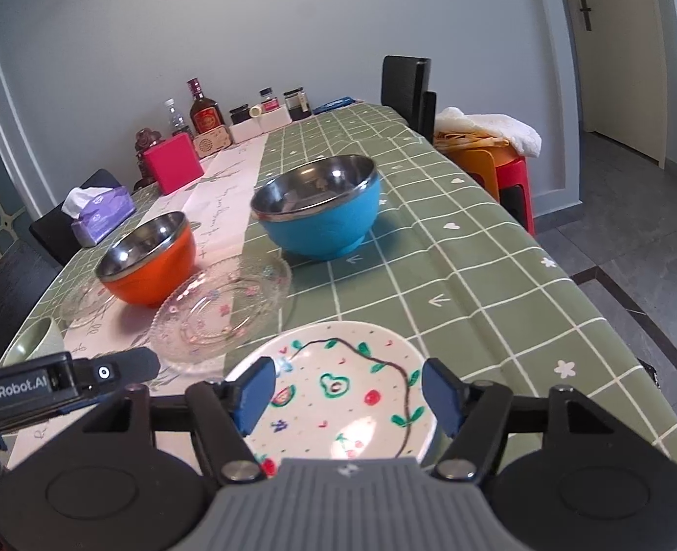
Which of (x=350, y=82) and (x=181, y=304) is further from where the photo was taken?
(x=350, y=82)

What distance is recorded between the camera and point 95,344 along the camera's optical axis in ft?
1.21

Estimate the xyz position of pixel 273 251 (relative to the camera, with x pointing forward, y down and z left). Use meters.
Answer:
(0.410, -0.027, 0.073)

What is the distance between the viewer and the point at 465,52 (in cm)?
106.4

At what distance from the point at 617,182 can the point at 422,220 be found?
1.99 m

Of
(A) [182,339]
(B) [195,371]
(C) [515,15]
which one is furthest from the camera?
(C) [515,15]

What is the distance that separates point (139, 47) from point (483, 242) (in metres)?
1.25

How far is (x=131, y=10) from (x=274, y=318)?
1255 mm

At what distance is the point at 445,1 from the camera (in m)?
0.96

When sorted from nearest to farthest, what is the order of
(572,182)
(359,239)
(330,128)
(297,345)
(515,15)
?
1. (297,345)
2. (359,239)
3. (330,128)
4. (515,15)
5. (572,182)

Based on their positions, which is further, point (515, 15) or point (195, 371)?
point (515, 15)

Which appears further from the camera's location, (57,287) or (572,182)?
(572,182)

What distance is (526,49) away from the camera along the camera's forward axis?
1.05m

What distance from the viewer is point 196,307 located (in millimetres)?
360

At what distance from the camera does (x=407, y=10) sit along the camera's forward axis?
3.197ft

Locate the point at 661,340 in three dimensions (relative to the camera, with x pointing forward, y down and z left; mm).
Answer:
(840, 212, -1057)

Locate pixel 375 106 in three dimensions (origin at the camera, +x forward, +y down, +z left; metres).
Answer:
(0.930, -0.463, -0.099)

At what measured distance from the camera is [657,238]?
1.18 m

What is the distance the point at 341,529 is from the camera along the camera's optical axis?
0.139 feet

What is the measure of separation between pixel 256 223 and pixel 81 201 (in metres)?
0.57

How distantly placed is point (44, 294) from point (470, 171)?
1.11 m

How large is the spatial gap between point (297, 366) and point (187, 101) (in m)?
1.14

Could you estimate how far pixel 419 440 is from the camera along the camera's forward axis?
0.17 metres
